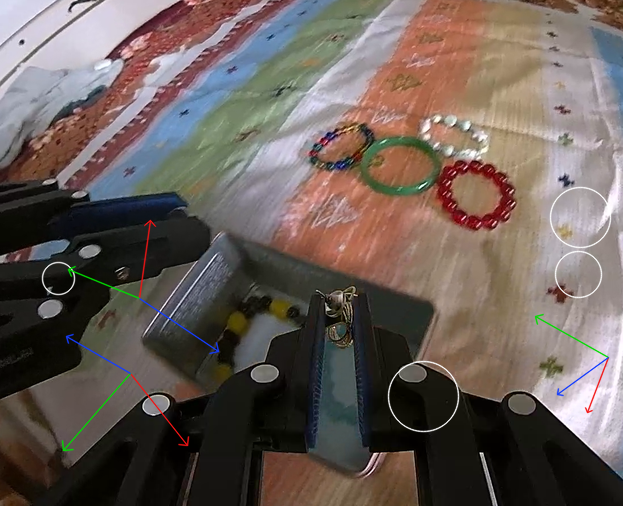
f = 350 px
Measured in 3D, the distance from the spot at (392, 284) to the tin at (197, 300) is 13.2 cm.
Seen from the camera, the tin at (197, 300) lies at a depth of 21.3 cm.
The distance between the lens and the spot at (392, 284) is 24.2 cm.
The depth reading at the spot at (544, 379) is 17.0 cm.
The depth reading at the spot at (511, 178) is 26.2 cm.
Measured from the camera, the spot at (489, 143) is 28.7 cm away.
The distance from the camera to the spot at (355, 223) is 27.8 cm.
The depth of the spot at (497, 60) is 35.7 cm.
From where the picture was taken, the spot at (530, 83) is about 31.9 cm away.
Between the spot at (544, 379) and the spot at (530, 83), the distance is 33.6 cm.
